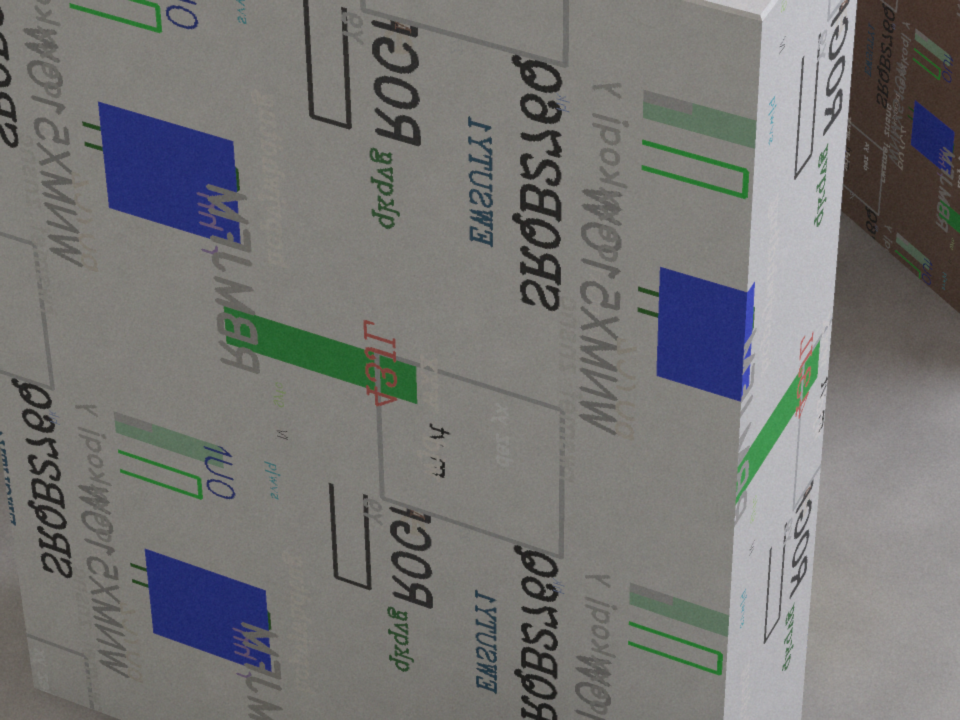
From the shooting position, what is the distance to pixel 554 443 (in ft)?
2.44

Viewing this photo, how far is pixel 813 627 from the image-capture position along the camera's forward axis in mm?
909

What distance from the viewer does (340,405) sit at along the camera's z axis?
0.77 meters

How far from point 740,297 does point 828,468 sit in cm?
27.7

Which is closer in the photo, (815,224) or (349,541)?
(815,224)

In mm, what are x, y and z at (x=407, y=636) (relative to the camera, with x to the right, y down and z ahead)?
(-18, 68, 807)

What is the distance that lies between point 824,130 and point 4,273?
0.21 meters

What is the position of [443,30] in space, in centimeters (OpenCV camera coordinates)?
(-0.8, -6.9, 68.3)

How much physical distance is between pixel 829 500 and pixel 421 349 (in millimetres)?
239

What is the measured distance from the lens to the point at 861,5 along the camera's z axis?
39.37 inches

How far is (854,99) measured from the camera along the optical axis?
1.02m

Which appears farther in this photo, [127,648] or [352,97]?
[127,648]

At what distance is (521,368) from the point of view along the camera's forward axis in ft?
2.40

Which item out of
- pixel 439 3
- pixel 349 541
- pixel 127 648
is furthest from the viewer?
pixel 127 648

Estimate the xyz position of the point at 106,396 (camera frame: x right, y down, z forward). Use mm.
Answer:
(-92, 9, 805)

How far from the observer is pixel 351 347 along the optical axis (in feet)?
2.47

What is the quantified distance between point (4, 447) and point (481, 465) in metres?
0.14

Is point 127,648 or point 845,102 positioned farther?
point 127,648

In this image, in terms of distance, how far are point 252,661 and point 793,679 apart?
5.48 inches

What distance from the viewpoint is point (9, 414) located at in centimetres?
82.6

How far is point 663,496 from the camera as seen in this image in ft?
2.42

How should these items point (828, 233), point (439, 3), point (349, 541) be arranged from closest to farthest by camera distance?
point (439, 3) < point (828, 233) < point (349, 541)

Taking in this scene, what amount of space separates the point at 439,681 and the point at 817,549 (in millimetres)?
164
